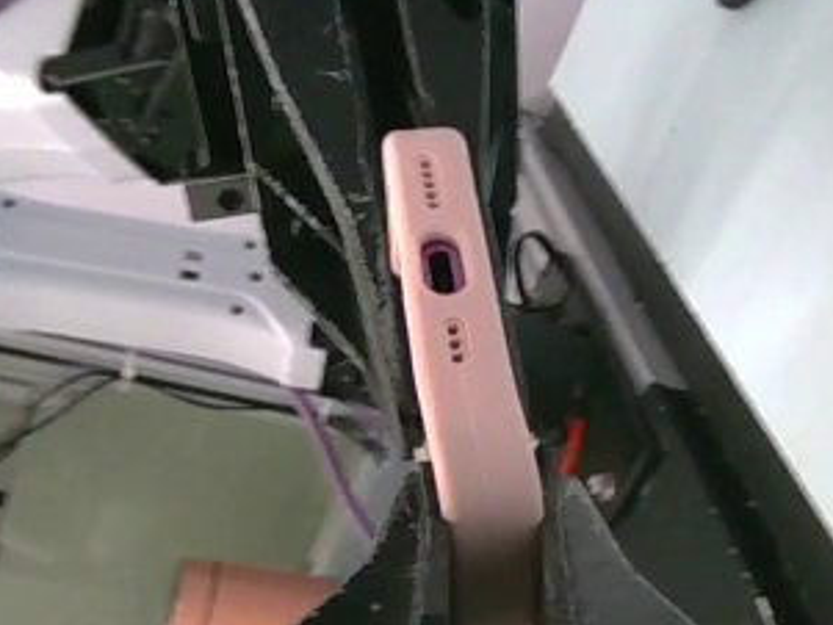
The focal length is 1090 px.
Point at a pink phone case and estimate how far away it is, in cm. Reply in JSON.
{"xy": [480, 438], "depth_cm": 12.5}
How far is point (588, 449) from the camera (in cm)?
55.5
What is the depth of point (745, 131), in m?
0.50
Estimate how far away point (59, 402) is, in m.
0.86
